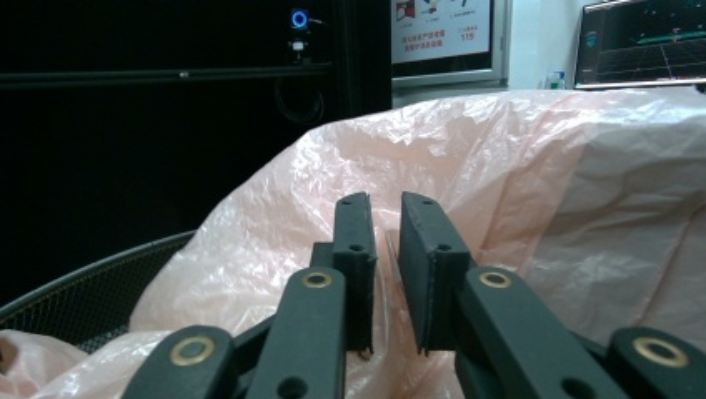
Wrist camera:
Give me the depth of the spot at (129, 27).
112.4cm.
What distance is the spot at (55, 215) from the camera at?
111.5cm.
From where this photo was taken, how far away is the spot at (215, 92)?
135.1cm.
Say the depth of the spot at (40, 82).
99.5cm.
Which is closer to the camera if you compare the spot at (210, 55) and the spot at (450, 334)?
The spot at (450, 334).
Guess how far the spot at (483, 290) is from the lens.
6.7cm.
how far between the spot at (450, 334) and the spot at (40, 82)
132.1cm.
